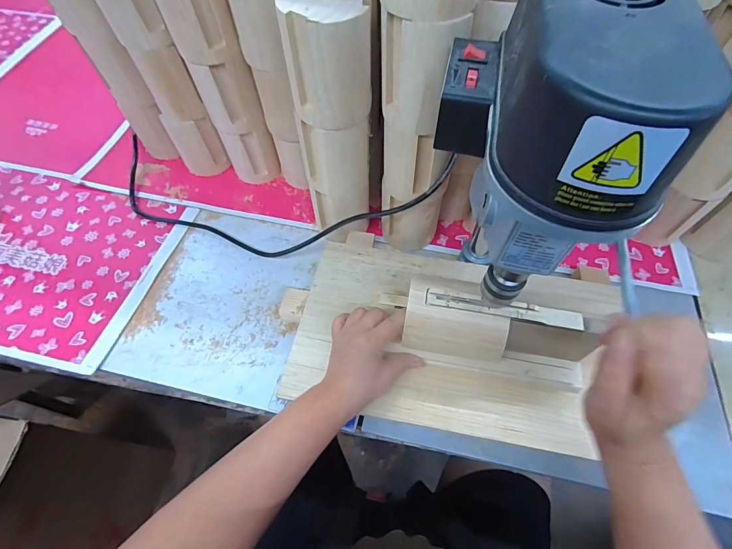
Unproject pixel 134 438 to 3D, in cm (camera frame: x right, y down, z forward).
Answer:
(-66.1, 47.0, 108.5)

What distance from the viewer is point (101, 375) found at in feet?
1.585

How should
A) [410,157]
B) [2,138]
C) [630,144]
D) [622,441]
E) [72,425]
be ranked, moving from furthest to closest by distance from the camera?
[72,425], [2,138], [410,157], [622,441], [630,144]

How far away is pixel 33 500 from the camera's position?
64.2 centimetres

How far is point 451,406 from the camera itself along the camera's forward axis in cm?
38.5

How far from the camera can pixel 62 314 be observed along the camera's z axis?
0.487 m

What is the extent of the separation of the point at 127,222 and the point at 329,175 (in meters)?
0.347

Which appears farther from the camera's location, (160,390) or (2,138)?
(2,138)

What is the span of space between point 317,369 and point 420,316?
142mm

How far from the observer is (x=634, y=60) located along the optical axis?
0.492ft

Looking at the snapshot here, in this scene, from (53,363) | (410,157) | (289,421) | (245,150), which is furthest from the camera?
(245,150)

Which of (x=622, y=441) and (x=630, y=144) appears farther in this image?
(x=622, y=441)

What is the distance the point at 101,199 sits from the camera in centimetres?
59.3

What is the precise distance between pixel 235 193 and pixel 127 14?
0.805ft

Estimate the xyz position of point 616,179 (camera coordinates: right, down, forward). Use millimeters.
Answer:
(110, -41, 157)

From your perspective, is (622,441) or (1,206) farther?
(1,206)

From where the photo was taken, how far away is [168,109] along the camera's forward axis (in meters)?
0.524

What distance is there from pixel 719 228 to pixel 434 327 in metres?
0.435

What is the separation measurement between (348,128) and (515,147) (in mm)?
229

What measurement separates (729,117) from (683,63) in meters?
0.339

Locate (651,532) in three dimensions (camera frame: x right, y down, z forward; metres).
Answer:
(0.194, 0.175, 0.244)

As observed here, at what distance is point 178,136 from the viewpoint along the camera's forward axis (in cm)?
56.3

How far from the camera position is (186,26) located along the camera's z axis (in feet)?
1.325
